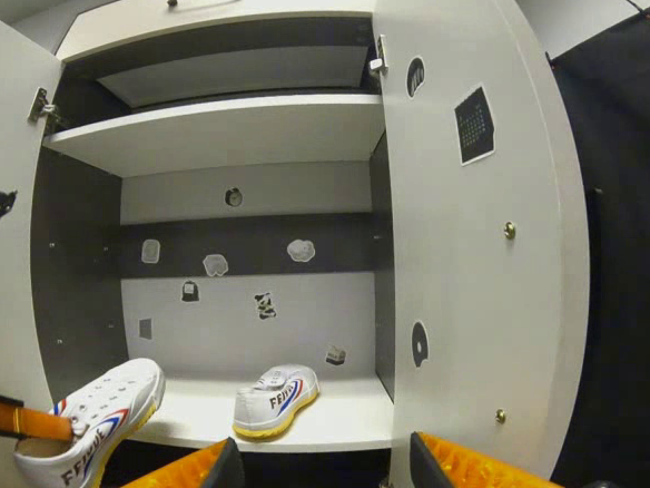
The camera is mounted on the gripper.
**Question:** Report the depth value at the shelf at (344, 421).
Options: 42cm | 24cm
**Answer:** 42cm

**Question:** How far does the camera sit from the point at (230, 153)?
Options: 105cm | 192cm | 57cm | 350cm
**Answer:** 57cm

**Question:** how far between the point at (217, 406) and the shelf at (344, 421)
Options: 43cm | 29cm | 19cm
**Answer:** 19cm

**Question:** Which is farther out, the point at (441, 292) or the point at (292, 470)?
Options: the point at (292, 470) | the point at (441, 292)
**Answer:** the point at (292, 470)

